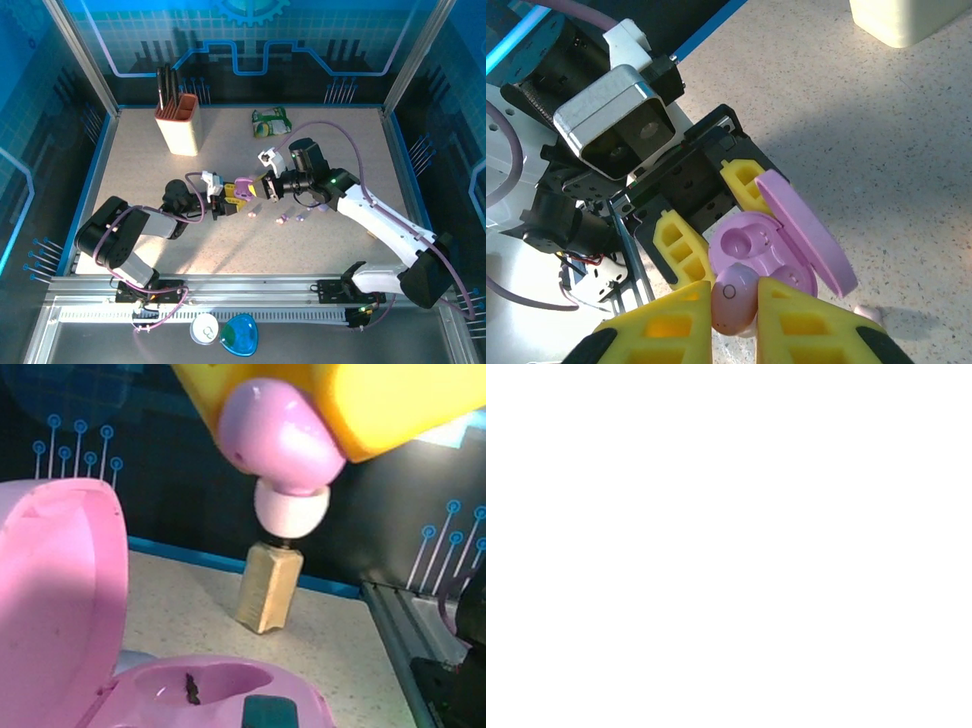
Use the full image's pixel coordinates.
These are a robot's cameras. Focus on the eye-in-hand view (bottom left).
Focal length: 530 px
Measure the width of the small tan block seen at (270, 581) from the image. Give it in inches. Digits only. 2.1
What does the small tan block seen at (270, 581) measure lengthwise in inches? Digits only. 3.5
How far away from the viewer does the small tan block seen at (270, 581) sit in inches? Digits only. 19.8
